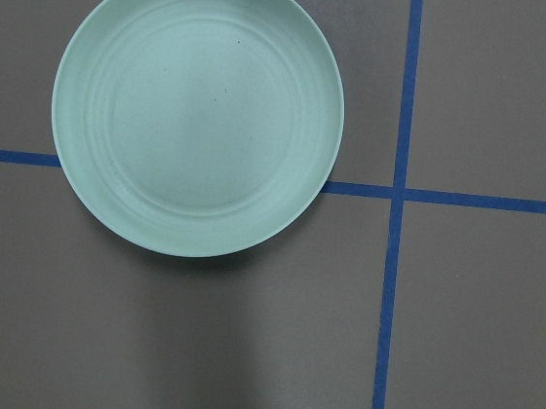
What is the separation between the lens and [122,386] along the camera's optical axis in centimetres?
38.1

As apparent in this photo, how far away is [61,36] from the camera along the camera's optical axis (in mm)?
379

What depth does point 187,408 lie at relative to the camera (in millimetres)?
380

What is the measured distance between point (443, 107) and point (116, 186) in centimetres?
27.9

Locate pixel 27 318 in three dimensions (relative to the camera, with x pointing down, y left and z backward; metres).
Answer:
(0.098, 0.209, -0.381)

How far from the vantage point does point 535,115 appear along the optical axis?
0.377 meters

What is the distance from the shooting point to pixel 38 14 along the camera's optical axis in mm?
379

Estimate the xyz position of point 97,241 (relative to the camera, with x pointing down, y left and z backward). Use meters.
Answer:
(0.032, 0.150, -0.380)

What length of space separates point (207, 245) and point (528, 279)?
0.873ft

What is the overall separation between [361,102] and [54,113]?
0.248m

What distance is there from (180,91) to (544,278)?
1.115ft

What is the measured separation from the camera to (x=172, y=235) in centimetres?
36.0

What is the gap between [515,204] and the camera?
1.237 ft

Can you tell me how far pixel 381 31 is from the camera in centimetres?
37.7

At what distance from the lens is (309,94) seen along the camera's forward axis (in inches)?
14.41

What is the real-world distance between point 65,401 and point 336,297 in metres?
0.246

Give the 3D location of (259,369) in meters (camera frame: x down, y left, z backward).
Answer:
(0.138, 0.011, -0.380)

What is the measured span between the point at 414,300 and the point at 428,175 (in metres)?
0.104
